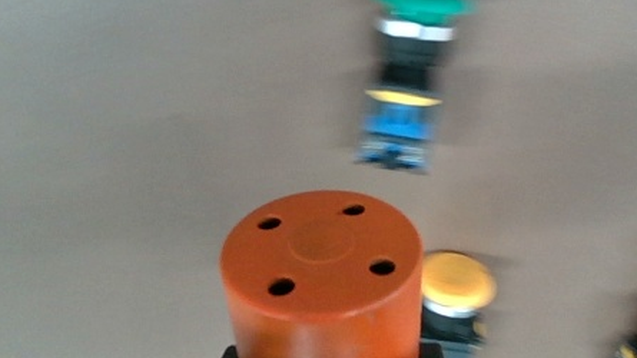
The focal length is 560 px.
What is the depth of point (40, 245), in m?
0.321
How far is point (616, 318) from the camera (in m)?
0.318
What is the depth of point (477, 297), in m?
0.280
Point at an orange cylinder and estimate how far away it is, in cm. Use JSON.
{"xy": [321, 351], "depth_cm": 10.9}
